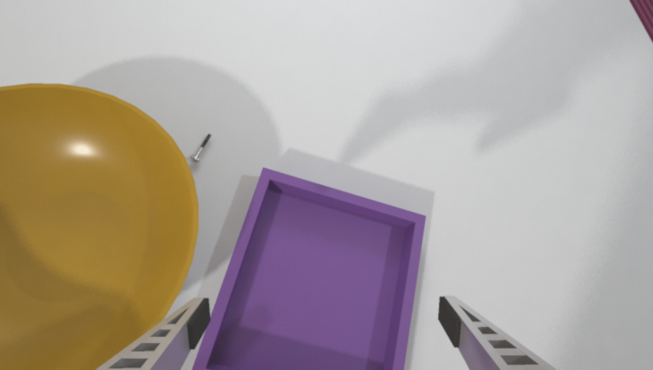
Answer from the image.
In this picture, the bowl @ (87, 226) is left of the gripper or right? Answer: left
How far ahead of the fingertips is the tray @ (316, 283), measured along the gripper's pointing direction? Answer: 3.6 inches
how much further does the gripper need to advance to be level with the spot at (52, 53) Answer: 6.1 inches
